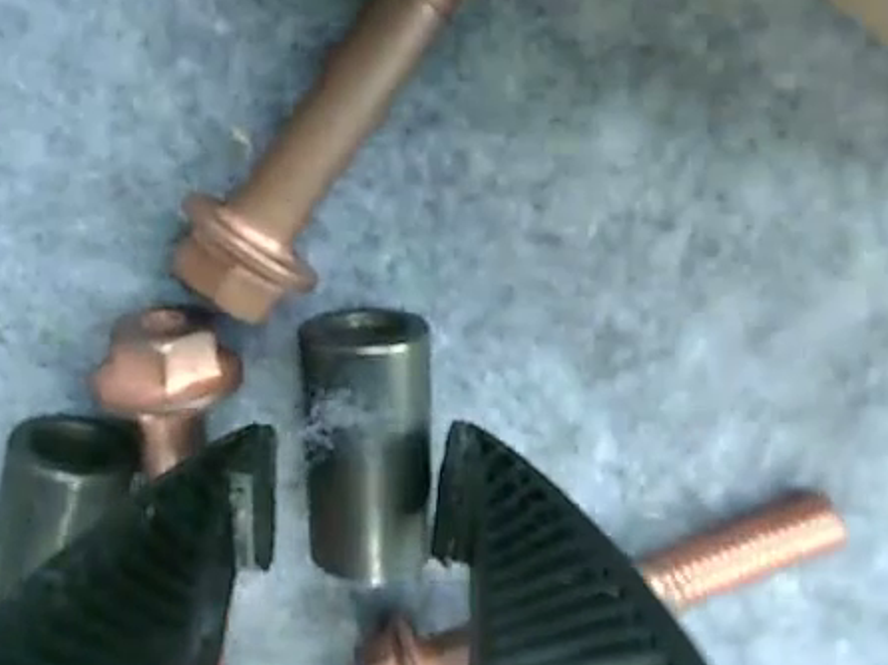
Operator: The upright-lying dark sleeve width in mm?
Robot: My estimate is 16 mm.
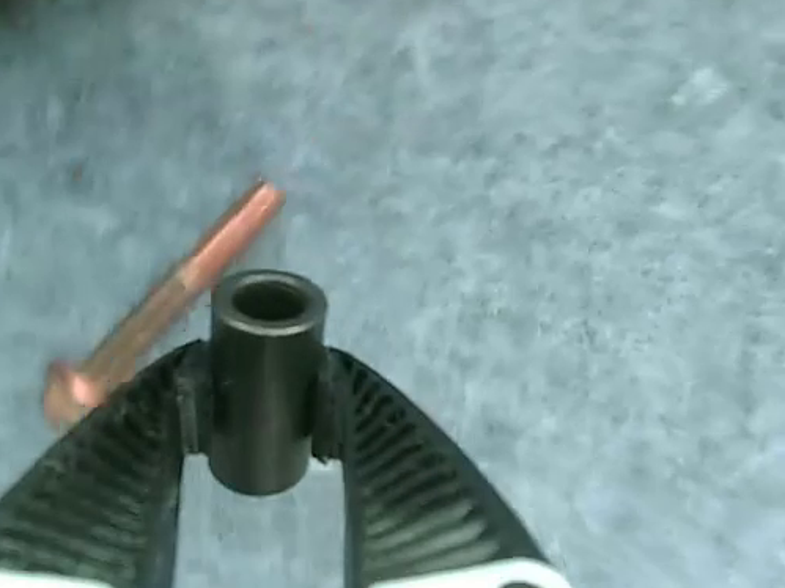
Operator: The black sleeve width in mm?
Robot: My estimate is 17 mm.
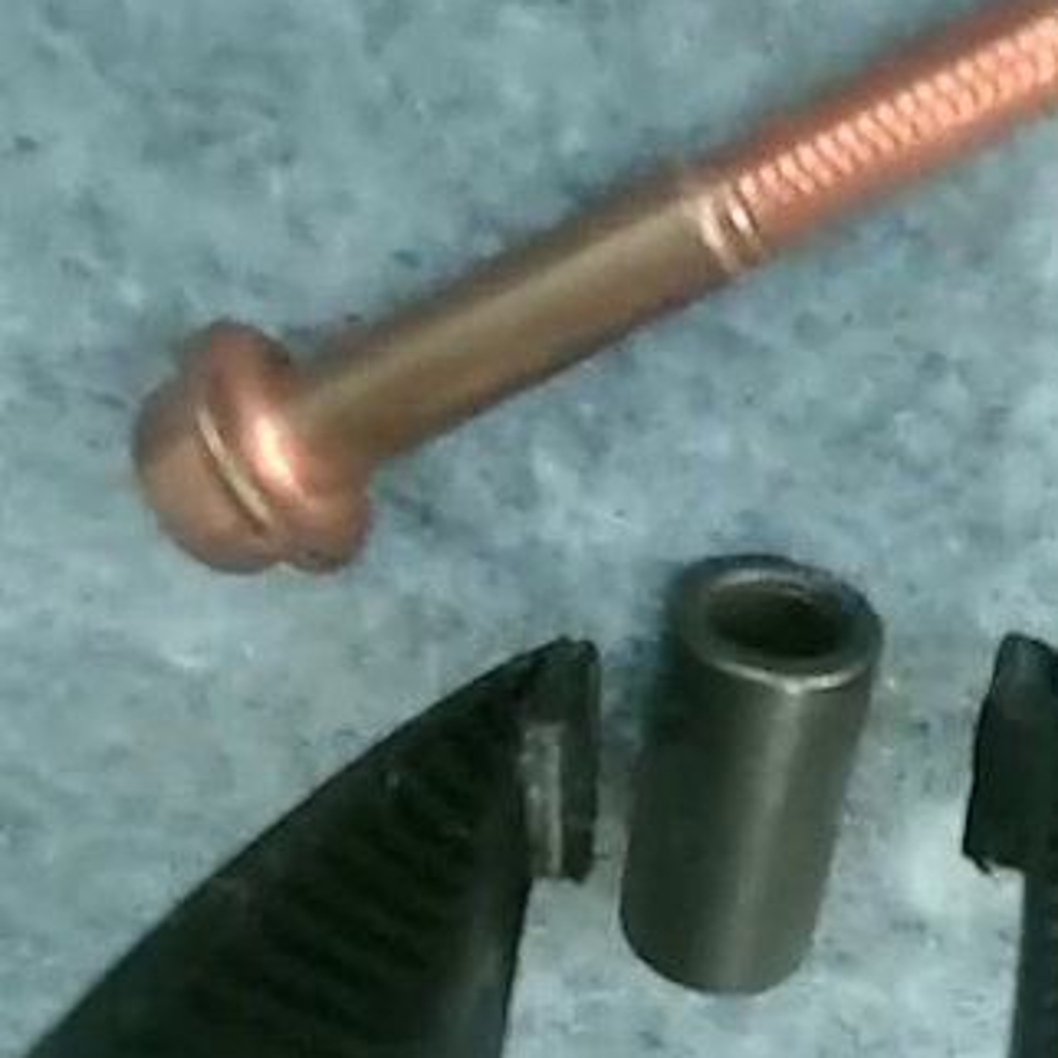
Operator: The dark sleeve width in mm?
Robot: My estimate is 17 mm.
